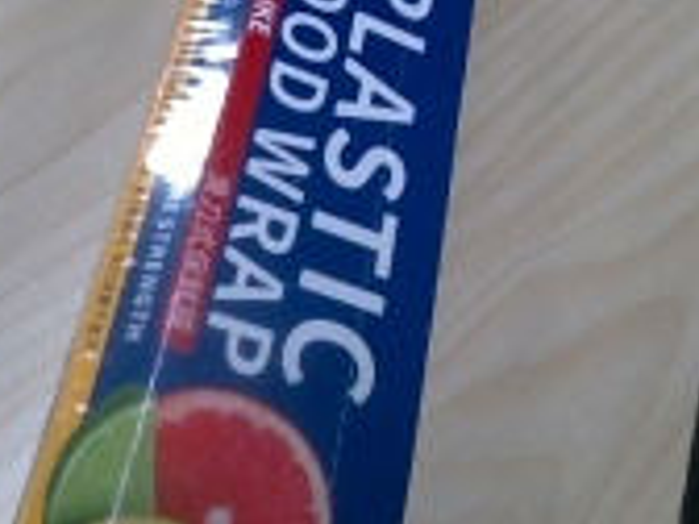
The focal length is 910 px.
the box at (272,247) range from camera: 0.134 m.
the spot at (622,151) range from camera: 0.241 m.
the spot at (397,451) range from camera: 0.127 m.
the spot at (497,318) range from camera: 0.206 m.
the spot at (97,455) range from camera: 0.111 m.
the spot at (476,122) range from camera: 0.230 m.
